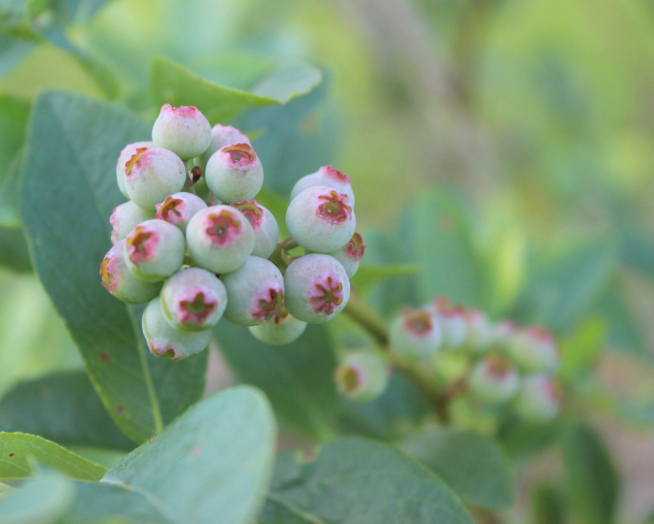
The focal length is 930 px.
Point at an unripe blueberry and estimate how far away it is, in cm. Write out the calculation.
Position in the image: (220, 238)
Edges: (191, 219), (247, 257)
Apparent span = √((247 - 191)² + (257 - 219)²) = 68 px
Actual span ≈ 1.0 cm
Distance from the camera = focal length × actual span / apparent span = 930 × 1.0 / 68 = 13.7 cm
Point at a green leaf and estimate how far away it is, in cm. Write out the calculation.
Position in the image: (81, 249)
Edges: (49, 92), (144, 440)
Apparent span = √((144 - 49)² + (440 - 92)²) = 361 px
Actual span ≈ 7.1 cm
Distance from the camera = focal length × actual span / apparent span = 930 × 7.1 / 361 = 18.3 cm
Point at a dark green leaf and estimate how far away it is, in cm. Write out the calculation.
Position in the image: (467, 466)
Edges: (415, 437), (515, 494)
Apparent span = √((515 - 415)² + (494 - 437)²) = 115 px
Actual span ≈ 2.5 cm
Distance from the camera = focal length × actual span / apparent span = 930 × 2.5 / 115 = 20.2 cm
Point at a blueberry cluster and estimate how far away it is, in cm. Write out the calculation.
Position in the image: (223, 239)
Edges: (120, 188), (349, 288)
Apparent span = √((349 - 120)² + (288 - 188)²) = 250 px
Actual span ≈ 4.0 cm
Distance from the camera = focal length × actual span / apparent span = 930 × 4.0 / 250 = 14.9 cm
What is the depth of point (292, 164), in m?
0.252
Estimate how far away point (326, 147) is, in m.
0.268
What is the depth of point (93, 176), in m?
0.187
